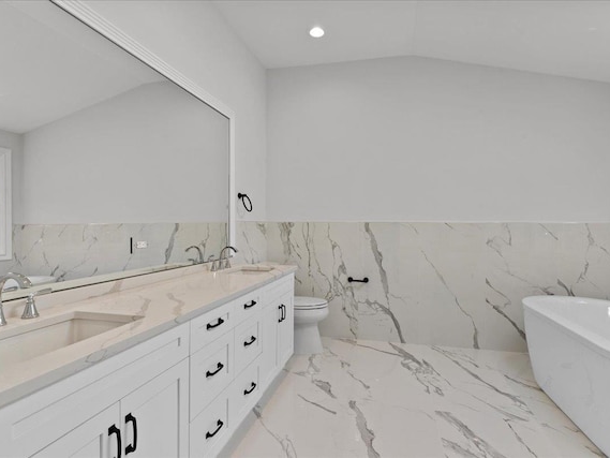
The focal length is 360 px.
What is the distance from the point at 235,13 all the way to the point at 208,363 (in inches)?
103

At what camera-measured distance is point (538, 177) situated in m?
3.24

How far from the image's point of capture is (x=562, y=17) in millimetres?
2394

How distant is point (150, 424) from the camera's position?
1253mm

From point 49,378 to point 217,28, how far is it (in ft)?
8.89

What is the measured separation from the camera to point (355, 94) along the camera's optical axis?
3.65 m

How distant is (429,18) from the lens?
280 centimetres

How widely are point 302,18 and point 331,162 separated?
1.31 m

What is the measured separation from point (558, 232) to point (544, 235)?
118 mm

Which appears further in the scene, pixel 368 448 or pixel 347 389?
pixel 347 389

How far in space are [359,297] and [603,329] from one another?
1.98 metres

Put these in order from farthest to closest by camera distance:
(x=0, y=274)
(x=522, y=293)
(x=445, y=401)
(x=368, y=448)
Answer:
(x=522, y=293)
(x=445, y=401)
(x=368, y=448)
(x=0, y=274)

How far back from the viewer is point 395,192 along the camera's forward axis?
355cm

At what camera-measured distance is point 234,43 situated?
3120 millimetres

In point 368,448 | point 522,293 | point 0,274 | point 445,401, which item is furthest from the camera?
point 522,293

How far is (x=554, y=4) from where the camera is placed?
229 cm

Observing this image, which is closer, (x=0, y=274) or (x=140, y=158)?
(x=0, y=274)

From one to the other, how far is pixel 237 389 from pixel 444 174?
2653 mm

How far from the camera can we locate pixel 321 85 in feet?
12.2

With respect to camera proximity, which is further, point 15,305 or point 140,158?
point 140,158

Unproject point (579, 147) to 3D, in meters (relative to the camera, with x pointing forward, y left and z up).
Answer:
(3.16, -2.45, 0.73)

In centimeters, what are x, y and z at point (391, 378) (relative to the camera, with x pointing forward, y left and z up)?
(278, -67, -115)

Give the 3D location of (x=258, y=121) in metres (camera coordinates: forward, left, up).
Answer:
(3.69, 0.47, 1.09)
